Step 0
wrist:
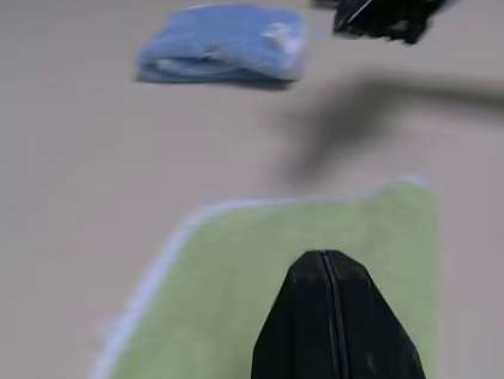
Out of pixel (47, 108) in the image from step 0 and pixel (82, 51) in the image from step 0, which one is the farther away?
Pixel (82, 51) in the image from step 0

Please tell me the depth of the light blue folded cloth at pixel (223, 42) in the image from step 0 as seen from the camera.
Roughly 37.3 cm

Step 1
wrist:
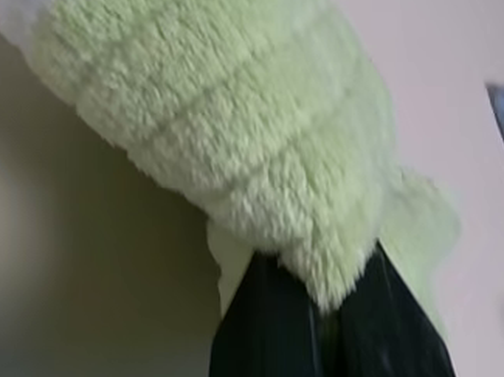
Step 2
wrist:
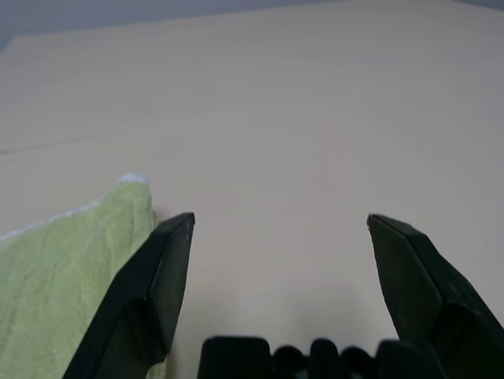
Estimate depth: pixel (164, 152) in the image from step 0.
Roughly 31.6 cm

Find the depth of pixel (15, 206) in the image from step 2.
Roughly 28.4 cm

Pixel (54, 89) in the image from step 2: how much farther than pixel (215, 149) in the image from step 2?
Roughly 14.3 cm

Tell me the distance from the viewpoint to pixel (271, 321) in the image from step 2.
Roughly 19.3 cm

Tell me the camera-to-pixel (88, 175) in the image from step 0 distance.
Roughly 30.0 cm

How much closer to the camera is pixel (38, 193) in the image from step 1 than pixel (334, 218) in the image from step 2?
9.6 cm

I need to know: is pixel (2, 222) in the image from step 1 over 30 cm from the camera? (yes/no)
No

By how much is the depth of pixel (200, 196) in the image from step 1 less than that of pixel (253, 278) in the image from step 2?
11.9 cm

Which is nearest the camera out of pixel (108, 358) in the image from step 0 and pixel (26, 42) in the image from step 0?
Pixel (108, 358) in the image from step 0

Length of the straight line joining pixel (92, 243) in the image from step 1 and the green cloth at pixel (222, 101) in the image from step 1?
Roughly 8.1 cm

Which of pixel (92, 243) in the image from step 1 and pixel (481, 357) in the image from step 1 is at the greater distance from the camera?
Pixel (481, 357) in the image from step 1

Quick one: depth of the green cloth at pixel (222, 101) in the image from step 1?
Roughly 9.3 cm

